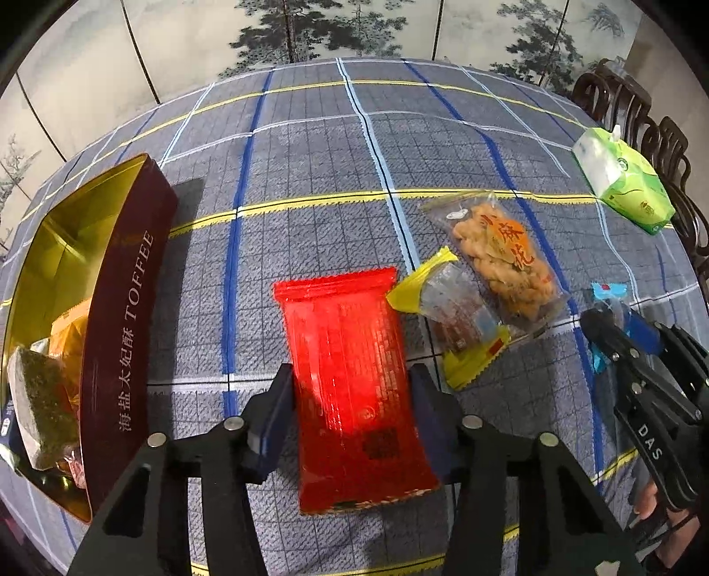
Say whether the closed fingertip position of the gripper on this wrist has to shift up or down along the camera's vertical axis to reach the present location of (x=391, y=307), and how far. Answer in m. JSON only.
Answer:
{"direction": "up", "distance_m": 0.032}

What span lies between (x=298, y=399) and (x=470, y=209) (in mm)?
142

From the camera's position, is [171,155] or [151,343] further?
[171,155]

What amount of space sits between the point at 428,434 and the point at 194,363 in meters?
0.119

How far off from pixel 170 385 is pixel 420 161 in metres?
0.225

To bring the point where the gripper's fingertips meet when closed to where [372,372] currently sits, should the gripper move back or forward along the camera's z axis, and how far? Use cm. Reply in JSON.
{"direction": "back", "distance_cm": 1.8}

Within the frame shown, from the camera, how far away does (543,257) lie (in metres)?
0.152

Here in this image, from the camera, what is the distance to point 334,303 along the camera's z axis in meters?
0.125

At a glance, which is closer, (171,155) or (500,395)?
(500,395)

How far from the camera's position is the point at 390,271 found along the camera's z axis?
132 millimetres

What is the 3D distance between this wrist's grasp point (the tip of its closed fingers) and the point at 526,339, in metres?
0.098

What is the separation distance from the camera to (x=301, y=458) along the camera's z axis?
0.319 feet

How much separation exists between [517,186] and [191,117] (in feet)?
1.214

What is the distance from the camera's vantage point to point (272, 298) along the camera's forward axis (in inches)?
5.50

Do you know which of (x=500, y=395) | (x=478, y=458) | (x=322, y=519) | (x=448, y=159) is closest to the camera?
(x=478, y=458)

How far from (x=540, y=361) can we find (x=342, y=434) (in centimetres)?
11.5

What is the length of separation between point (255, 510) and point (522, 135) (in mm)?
389

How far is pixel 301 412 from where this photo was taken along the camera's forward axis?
0.105 meters

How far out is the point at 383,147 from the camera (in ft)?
0.631

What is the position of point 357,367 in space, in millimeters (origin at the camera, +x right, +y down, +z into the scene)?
(2, 28, 113)

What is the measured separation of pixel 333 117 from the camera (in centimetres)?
21.2

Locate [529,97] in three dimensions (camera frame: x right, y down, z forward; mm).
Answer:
(295, -341, 287)

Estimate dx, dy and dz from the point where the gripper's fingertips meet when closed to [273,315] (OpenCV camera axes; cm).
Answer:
(-4.1, -2.7, 0.5)

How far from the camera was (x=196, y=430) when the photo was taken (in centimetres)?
11.1

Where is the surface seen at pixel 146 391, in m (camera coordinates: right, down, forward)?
(-0.118, 0.051, 0.116)

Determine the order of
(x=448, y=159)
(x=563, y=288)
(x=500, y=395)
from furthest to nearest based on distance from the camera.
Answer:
1. (x=448, y=159)
2. (x=563, y=288)
3. (x=500, y=395)

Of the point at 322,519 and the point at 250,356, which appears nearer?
the point at 322,519
